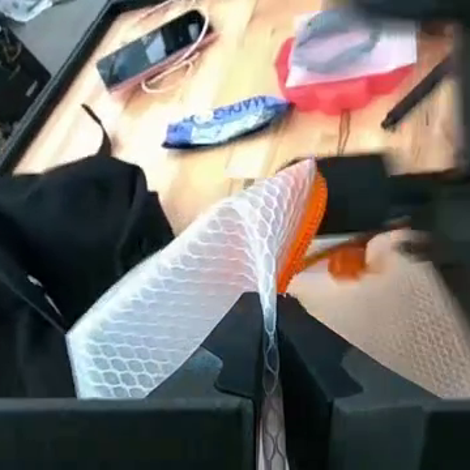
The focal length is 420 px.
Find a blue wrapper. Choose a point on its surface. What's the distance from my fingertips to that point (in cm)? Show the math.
Where the fingertips would meet: at (265, 312), depth: about 11.0 cm
Blue wrapper: at (206, 129), depth: about 41.3 cm
Ahead = object depth - fingertip depth = 41.3 - 11.0 = 30.3 cm
Right of the fingertips: about -2.9 cm
Down from the fingertips: about -12.6 cm
Distance = sqrt(ahead^2 + right^2 + down^2) = sqrt(30.3^2 + (-2.9)^2 + (-12.6)^2) = 32.9 cm
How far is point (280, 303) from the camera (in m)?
0.097
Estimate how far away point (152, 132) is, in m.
0.467
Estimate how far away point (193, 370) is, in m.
0.066
